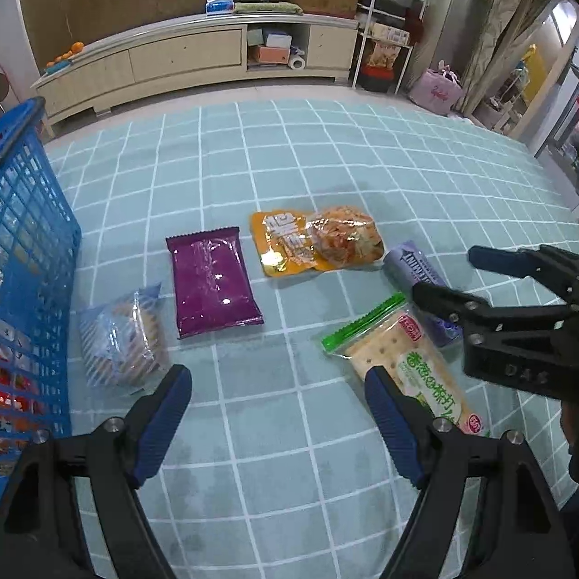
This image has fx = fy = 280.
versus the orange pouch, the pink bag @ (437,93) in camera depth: farther
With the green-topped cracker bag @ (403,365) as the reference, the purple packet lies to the left in the picture.
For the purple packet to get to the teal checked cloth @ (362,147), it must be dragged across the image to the right.
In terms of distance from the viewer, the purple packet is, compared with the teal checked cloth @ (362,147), closer.
